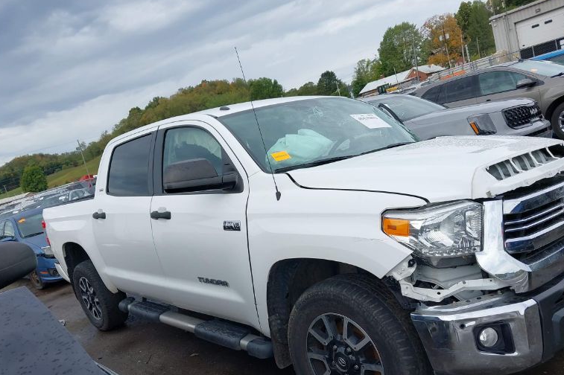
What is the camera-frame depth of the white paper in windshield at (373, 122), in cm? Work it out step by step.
Edges: (350, 115), (391, 126)
Physical size parallel to the image plane ≈ 32.1 cm
Size in pixels = √((391 - 350)² + (126 - 115)²) = 42 px
Focal length ≈ 550 px
Depth = focal length · physical size / size in pixels = 550 · 32.1 / 42 = 420.4 cm
